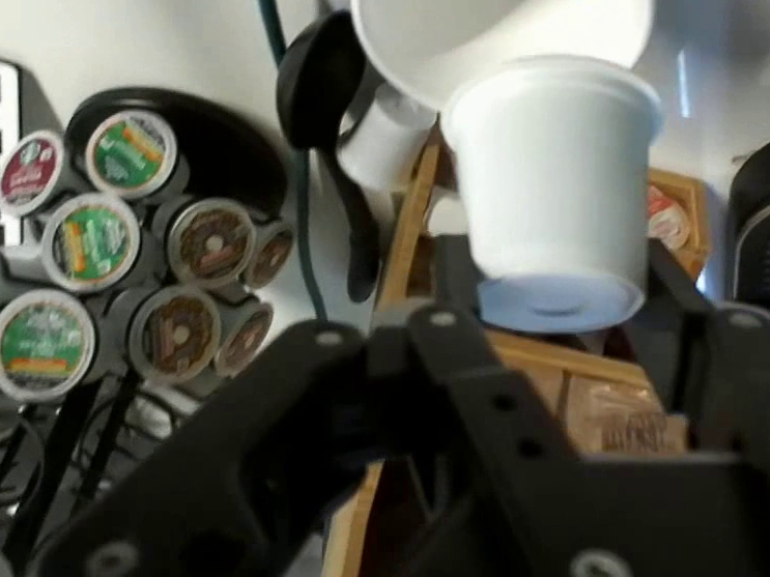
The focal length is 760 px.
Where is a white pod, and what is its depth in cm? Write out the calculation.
Pixel: (558, 168)
Edges: (550, 57), (550, 333)
Apparent size = 333 − 57 = 276 px
True size ≈ 5.9 cm
Distance from the camera = focal length × true size / apparent size = 760 × 5.9 / 276 = 16.2 cm
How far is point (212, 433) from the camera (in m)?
0.10
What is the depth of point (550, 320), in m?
0.16
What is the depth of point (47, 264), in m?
0.39
